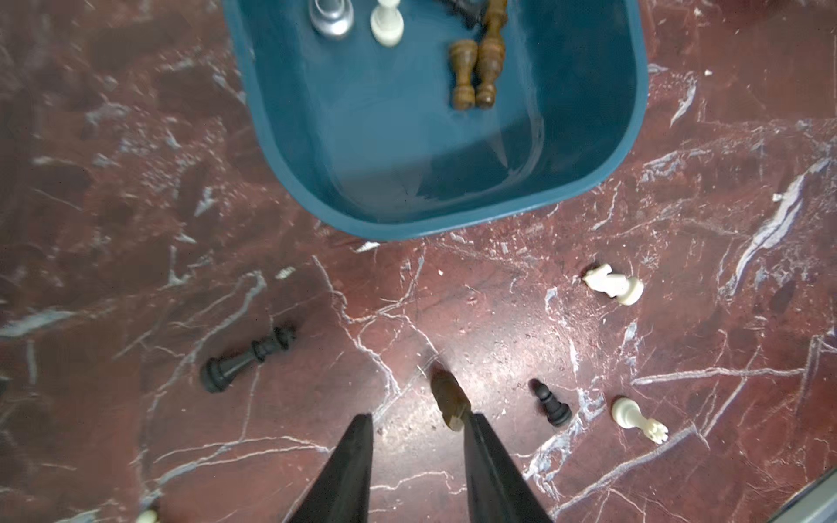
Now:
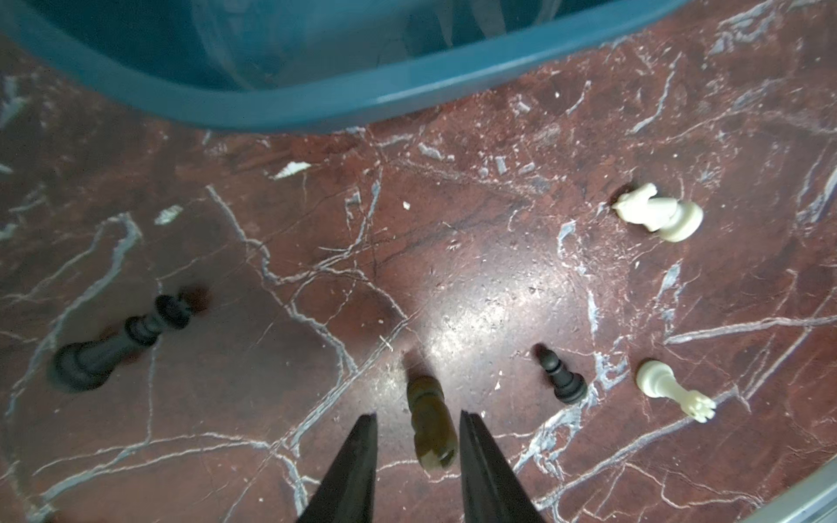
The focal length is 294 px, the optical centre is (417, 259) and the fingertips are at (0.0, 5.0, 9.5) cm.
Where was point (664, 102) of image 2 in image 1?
[613, 211]
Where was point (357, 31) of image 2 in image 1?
[413, 169]
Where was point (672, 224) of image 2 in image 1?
[624, 293]
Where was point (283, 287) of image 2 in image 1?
[353, 325]
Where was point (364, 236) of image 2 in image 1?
[411, 292]
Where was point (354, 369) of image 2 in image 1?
[397, 391]
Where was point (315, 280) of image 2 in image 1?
[375, 321]
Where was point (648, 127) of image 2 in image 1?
[603, 227]
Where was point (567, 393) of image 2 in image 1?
[556, 417]
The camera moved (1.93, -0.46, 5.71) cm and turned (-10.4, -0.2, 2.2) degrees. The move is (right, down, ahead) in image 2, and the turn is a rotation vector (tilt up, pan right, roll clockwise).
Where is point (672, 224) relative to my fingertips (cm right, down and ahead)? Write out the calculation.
In image 1: (624, 293)
Lens distortion: small
Corrected for the turn = (624, 293) rotated by (10.4, 0.2, -2.2) degrees = (625, 231)
Disparity in x = 625 - 672 = -47 px
Pixels from centre = 625 - 417 = 208 px
Depth = (focal length * move right - pixels from centre * move ahead) / disparity = (294 * 1.93 - 208 * 5.71) / (-47) = (567.42 - 1187.68) / (-47) = -620.26 / (-47) = 13.2 cm
Right of the camera = (x - centre x) * depth / focal length = (672 - 417) * 13.2 / 294 = 11.4 cm
Down from the camera = (y - centre y) * depth / focal length = (224 - 259) * 13.2 / 294 = -1.6 cm
Offset = (right, down, depth) - fingertips = (11.4, -1.6, 13.2) - (0.0, 5.0, 9.5) = (11.4, -6.6, 3.7) cm
Would closing now pinch that exact spot? no
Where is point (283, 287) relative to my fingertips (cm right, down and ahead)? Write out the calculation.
In image 1: (353, 325)
Lens distortion: small
Corrected for the turn = (353, 325) rotated by (10.4, 0.2, -2.2) degrees = (357, 273)
Disparity in x = 357 - 283 = 74 px
Pixels from centre = 357 - 417 = -60 px
Depth = (focal length * move right - pixels from centre * move ahead) / disparity = (294 * 1.93 - (-60) * 5.71) / 74 = (567.42 - (-342.6)) / 74 = 910.02 / 74 = 12.3 cm
Right of the camera = (x - centre x) * depth / focal length = (283 - 417) * 12.3 / 294 = -5.6 cm
Down from the camera = (y - centre y) * depth / focal length = (287 - 259) * 12.3 / 294 = 1.2 cm
Offset = (right, down, depth) - fingertips = (-5.6, 1.2, 12.3) - (0.0, 5.0, 9.5) = (-5.6, -3.8, 2.8) cm
Would closing now pinch that exact spot? no
